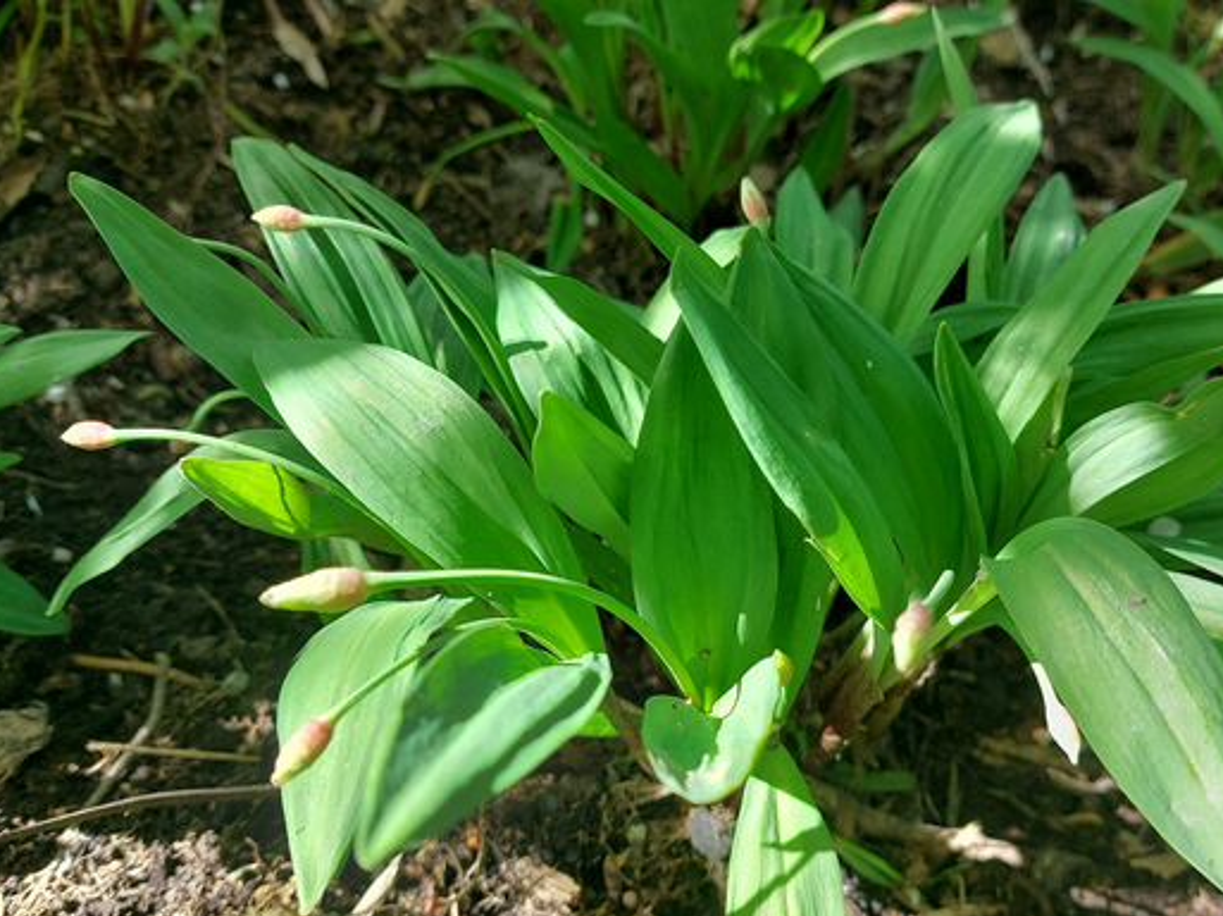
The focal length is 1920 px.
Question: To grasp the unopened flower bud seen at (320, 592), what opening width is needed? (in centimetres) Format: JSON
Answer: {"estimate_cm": 1}

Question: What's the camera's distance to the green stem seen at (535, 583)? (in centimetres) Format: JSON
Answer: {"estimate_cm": 59}

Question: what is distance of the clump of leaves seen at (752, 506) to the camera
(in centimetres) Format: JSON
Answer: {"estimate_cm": 65}

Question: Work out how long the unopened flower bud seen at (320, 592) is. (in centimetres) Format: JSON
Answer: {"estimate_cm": 3}

